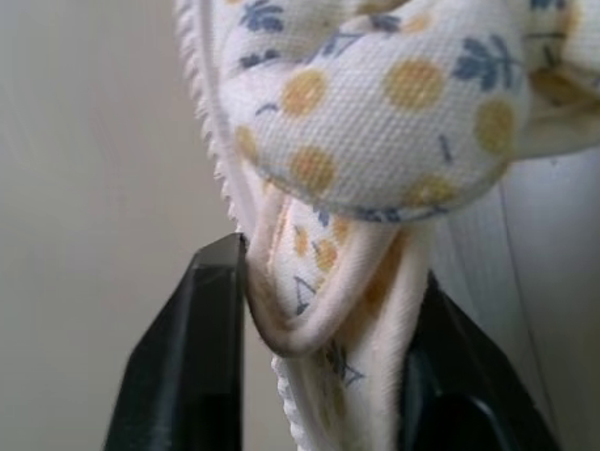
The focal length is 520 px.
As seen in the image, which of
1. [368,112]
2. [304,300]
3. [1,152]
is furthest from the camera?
[1,152]

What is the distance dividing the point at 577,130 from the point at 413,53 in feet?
0.088

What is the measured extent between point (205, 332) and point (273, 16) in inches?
1.64

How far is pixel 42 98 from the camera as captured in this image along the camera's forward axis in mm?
126

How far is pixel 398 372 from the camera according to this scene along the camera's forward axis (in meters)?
0.068

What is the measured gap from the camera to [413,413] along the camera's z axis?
0.213ft

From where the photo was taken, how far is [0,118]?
0.410ft

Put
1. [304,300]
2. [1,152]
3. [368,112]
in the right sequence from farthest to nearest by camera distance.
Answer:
[1,152] > [304,300] > [368,112]

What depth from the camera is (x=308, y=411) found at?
3.58 inches

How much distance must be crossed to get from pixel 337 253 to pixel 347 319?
12 millimetres

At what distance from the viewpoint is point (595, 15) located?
61 millimetres

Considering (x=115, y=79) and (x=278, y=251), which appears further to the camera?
(x=115, y=79)

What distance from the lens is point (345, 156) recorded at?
5.8 cm

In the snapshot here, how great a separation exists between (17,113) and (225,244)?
0.237ft

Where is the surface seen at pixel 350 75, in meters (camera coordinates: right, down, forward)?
(0.005, -0.017, 0.058)

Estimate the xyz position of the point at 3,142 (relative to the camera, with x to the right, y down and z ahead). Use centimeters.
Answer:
(-7.5, -2.1, 12.4)

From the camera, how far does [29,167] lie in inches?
4.88

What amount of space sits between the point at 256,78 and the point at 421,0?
0.070ft

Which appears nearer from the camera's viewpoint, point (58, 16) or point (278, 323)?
point (278, 323)

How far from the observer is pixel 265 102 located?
0.062m

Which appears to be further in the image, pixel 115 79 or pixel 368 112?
pixel 115 79

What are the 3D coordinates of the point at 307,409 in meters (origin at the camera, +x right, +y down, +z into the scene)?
(0.001, 0.032, 0.091)
